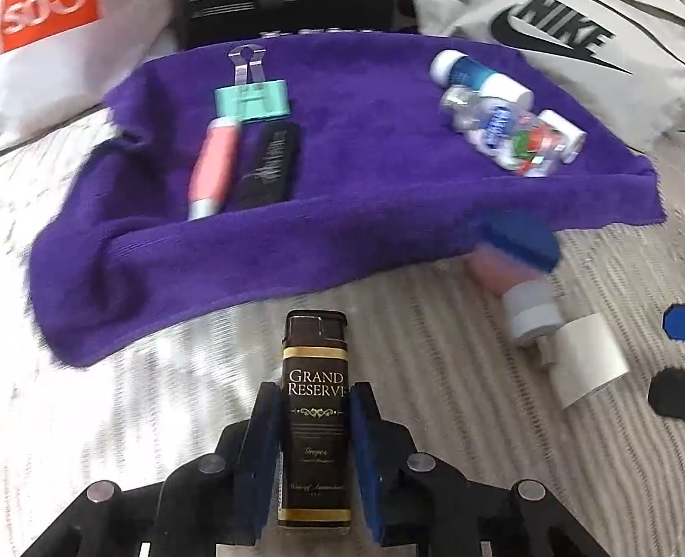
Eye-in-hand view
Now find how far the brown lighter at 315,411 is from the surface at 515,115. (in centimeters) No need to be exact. Estimated: 20 cm.
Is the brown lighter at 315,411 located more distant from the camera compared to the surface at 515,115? No
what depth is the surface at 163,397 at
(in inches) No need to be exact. Somewhere near 5 in.
